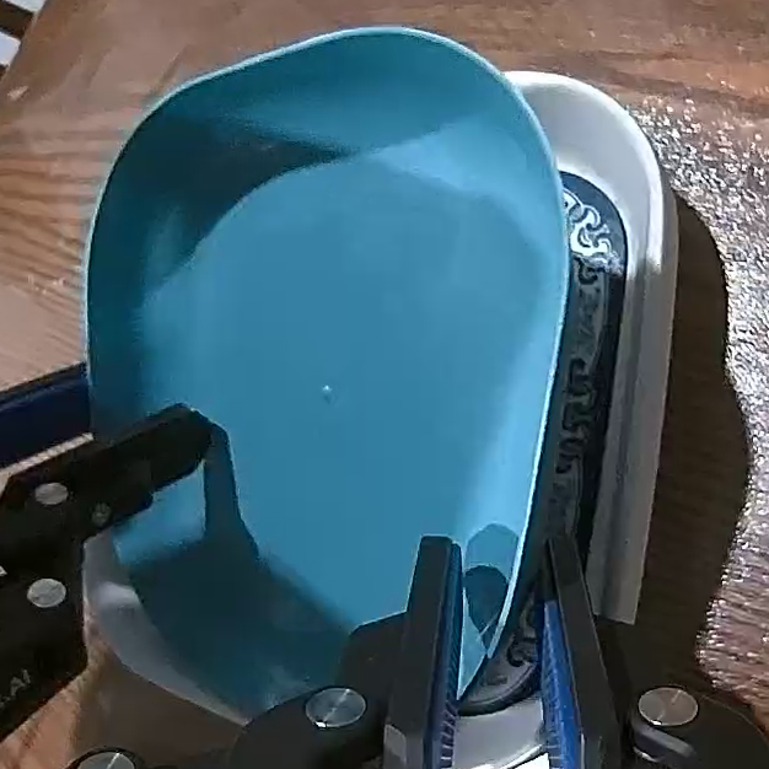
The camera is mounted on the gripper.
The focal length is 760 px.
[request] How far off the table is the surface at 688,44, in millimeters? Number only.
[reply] 0
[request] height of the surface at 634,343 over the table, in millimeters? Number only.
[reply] 21
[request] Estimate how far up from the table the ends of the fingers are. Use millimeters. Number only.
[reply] 24
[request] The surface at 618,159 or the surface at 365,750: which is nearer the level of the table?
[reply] surface at 618,159
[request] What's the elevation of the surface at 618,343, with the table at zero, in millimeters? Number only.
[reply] 21
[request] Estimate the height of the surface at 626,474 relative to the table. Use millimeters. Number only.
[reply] 16
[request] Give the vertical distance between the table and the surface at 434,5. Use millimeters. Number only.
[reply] 0
